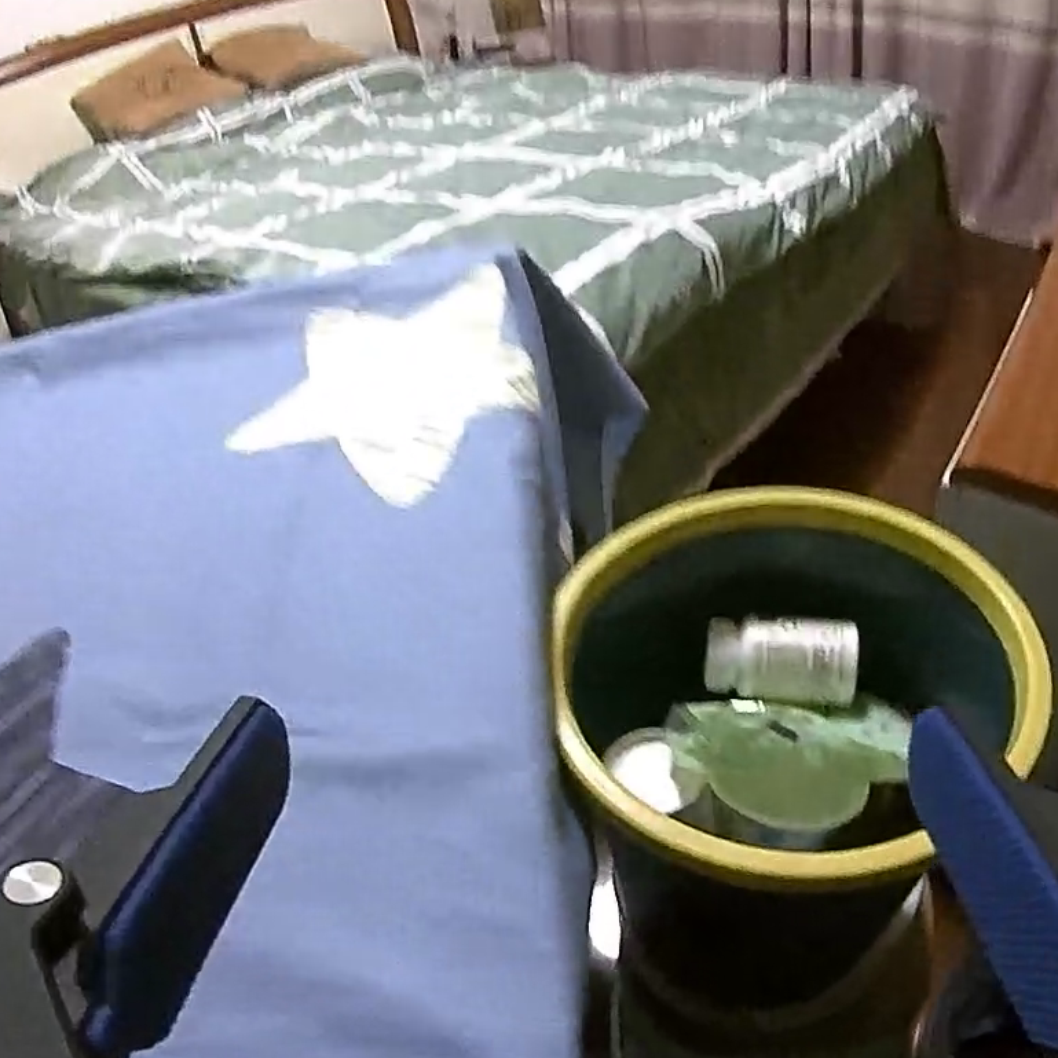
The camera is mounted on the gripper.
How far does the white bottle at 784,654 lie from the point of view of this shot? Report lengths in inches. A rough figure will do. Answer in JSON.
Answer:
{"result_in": 17}
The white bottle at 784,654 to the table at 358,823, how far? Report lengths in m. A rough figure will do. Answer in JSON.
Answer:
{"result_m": 0.25}
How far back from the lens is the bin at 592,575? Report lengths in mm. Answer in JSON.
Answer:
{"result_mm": 415}
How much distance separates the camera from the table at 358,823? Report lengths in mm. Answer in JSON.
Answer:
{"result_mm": 256}
